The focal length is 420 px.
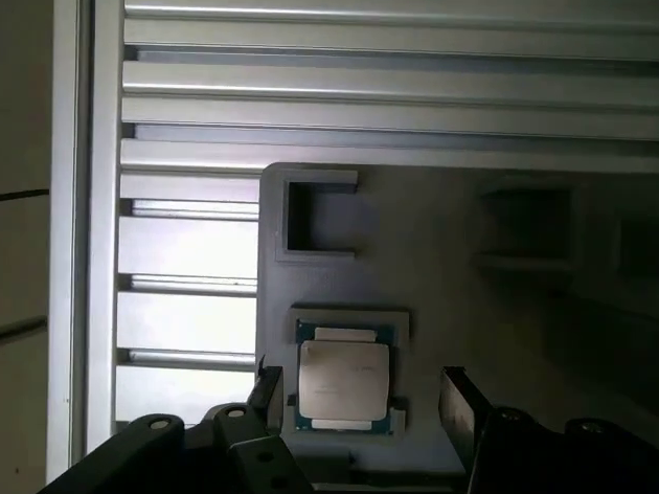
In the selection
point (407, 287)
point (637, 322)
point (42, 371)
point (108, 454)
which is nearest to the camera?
point (108, 454)

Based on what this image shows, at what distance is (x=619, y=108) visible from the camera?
209 mm

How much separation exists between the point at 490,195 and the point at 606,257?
69 mm

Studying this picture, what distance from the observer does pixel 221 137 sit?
0.215 meters

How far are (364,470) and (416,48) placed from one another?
21.7 cm

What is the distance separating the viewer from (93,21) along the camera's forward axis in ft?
0.710

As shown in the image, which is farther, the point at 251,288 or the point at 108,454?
the point at 251,288

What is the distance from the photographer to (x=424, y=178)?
20.6cm

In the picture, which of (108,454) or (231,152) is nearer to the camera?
(108,454)

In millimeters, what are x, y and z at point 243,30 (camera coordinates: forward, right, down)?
(212, -44, -111)

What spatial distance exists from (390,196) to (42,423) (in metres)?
1.293

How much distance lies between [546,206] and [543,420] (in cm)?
10.8

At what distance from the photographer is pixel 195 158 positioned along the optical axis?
215 mm

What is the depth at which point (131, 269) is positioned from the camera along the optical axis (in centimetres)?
21.7

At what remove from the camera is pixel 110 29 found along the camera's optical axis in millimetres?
213

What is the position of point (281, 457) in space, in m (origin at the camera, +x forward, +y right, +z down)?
(0.083, -0.010, 0.043)

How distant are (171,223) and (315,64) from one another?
0.366ft

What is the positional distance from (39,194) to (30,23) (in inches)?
17.30

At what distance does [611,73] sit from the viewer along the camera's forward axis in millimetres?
209

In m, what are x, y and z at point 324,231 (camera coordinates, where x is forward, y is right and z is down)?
(0.206, -0.002, -0.008)

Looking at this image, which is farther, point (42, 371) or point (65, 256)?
point (42, 371)

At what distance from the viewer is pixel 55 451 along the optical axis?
218mm

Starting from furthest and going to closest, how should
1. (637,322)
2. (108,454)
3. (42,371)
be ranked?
(42,371) > (637,322) > (108,454)
